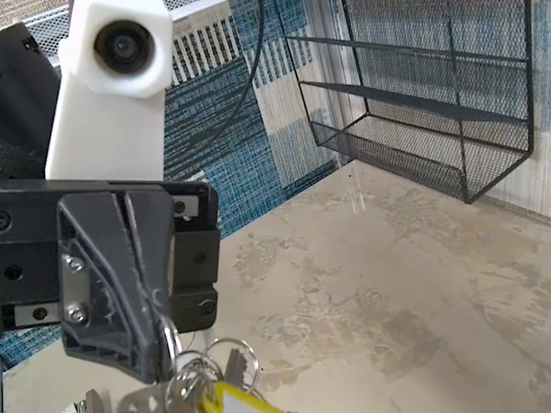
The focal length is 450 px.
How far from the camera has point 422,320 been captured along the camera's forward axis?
0.515 meters

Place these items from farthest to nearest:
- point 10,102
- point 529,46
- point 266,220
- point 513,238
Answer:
point 266,220 → point 513,238 → point 529,46 → point 10,102

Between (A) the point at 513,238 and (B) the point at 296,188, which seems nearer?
(A) the point at 513,238

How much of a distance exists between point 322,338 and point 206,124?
16.80 inches

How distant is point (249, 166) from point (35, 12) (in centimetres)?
40.3

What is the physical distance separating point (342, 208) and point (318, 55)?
286 millimetres

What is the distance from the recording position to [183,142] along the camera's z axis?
0.788 metres

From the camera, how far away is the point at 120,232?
0.170 metres

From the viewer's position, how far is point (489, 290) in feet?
1.717

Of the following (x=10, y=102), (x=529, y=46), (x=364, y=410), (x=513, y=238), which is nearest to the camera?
(x=10, y=102)

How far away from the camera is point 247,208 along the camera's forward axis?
888 mm

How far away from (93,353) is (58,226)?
0.050 meters

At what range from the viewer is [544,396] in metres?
0.401

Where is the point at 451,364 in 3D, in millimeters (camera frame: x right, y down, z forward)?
(183, 154, 457)

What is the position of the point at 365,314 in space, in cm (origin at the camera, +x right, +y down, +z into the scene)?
(11.1, 12.6, 55.0)

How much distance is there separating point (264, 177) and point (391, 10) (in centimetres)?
35.4

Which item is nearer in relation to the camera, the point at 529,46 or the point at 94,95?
the point at 94,95

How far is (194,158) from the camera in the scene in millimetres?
807

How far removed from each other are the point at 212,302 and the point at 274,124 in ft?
2.201

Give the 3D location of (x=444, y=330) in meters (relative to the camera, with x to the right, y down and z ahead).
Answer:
(0.189, 0.131, 0.494)

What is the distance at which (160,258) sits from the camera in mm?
166

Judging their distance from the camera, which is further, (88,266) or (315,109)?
(315,109)

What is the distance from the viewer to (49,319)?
0.203 meters
